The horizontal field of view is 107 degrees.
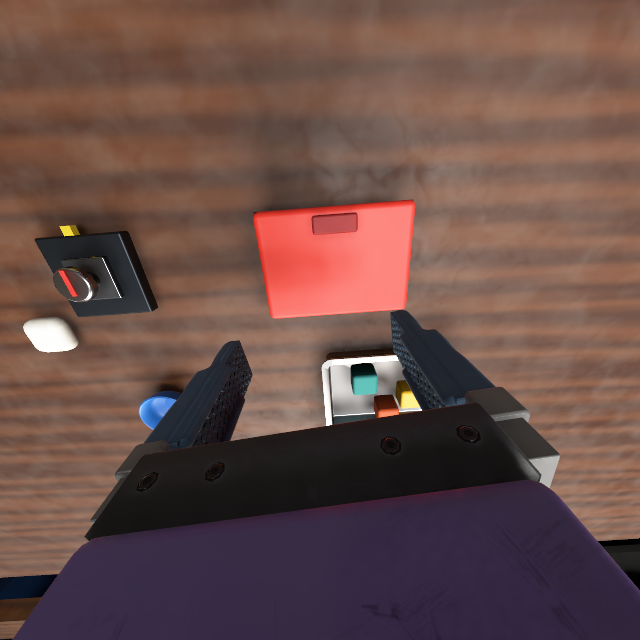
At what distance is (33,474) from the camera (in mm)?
518

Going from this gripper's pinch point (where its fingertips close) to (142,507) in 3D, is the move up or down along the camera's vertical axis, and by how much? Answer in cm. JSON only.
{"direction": "down", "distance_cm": 2.6}

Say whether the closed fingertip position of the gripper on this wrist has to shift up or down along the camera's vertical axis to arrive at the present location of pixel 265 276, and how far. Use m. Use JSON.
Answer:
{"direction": "up", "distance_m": 0.069}

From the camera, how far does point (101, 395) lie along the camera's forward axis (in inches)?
16.81

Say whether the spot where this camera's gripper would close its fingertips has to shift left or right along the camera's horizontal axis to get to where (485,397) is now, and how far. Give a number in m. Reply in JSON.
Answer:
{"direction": "right", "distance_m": 0.052}

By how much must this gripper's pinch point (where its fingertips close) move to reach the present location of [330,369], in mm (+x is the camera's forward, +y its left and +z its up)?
(255, -20, -69)

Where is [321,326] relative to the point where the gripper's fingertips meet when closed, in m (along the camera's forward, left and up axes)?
(0.223, -0.004, 0.006)

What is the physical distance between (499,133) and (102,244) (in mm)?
498

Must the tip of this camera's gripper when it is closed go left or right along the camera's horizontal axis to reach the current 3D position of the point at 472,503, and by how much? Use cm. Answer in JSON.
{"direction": "right", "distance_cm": 2.9}

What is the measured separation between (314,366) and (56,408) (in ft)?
1.599

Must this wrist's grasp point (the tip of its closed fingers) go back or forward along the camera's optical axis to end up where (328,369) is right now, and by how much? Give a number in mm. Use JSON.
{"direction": "forward", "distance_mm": 217}

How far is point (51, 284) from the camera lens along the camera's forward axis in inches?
13.30

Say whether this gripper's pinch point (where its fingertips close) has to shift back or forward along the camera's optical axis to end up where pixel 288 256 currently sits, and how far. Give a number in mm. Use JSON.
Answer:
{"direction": "forward", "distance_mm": 122}

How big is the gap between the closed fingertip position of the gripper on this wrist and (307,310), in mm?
155

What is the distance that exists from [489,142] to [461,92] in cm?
6.3

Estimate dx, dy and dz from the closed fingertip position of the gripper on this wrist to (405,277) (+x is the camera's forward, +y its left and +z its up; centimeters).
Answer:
(13.6, -10.6, 6.8)

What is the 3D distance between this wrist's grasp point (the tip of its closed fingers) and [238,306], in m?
0.242

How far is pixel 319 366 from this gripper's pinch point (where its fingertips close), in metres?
0.265

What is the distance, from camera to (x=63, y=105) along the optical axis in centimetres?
25.4

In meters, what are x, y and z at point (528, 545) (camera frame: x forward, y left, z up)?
(0.036, -0.032, -0.034)
